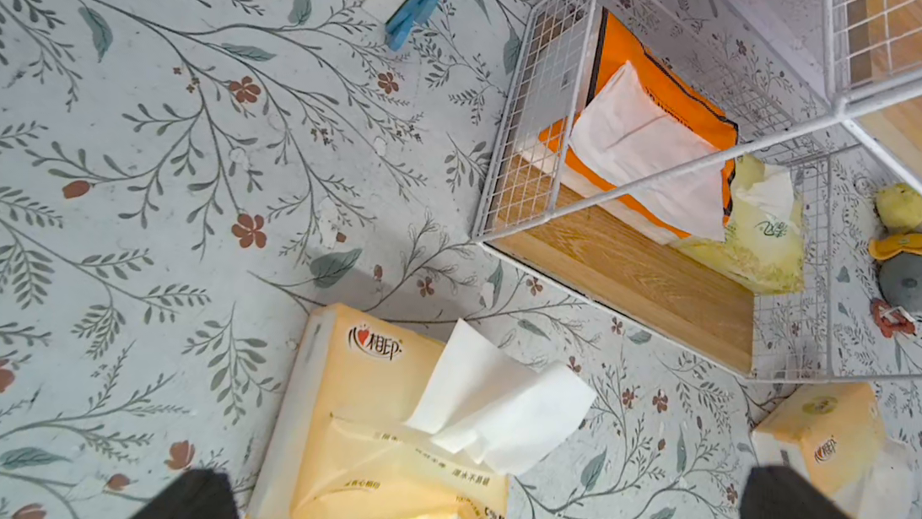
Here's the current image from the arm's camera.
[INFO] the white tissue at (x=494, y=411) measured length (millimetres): 72
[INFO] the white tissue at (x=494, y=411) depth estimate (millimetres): 270
